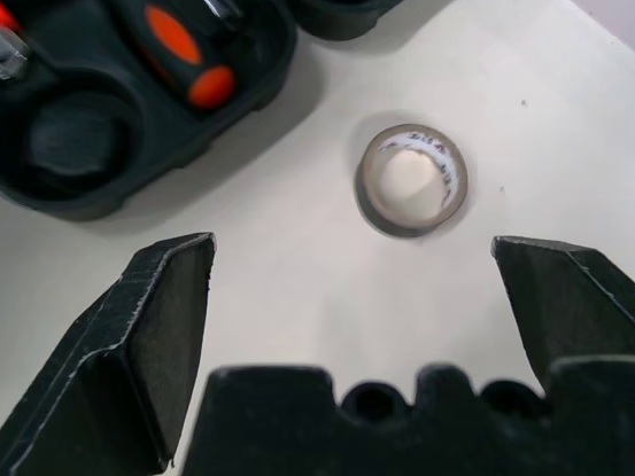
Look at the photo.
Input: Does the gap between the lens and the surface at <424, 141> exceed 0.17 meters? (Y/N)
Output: Y
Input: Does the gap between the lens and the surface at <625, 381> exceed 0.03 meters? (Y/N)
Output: Y
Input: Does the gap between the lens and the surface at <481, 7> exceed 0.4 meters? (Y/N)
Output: N
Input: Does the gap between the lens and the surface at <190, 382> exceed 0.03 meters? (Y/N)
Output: Y
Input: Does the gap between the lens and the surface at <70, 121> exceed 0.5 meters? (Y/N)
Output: N
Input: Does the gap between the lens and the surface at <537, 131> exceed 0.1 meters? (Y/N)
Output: Y
